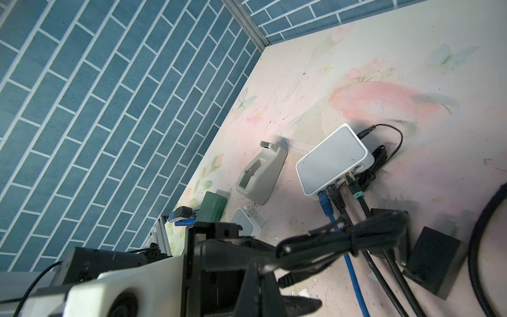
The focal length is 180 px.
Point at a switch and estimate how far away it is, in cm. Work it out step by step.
Location: (333, 157)
Endpoints: (302, 187), (361, 141)
Size in the image = sqrt((361 - 302)^2 + (187 - 141)^2) = 75 px
Actual size: about 10.4 cm
Distance from the camera = focal length * actual size / size in the image = 180 * 10.4 / 75 = 25.0 cm
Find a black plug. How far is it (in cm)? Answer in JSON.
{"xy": [337, 199], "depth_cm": 24.3}
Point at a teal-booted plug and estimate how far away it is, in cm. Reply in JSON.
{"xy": [354, 188], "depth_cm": 23.0}
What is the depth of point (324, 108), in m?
0.356
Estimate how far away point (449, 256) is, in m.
0.154
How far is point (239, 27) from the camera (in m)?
0.642
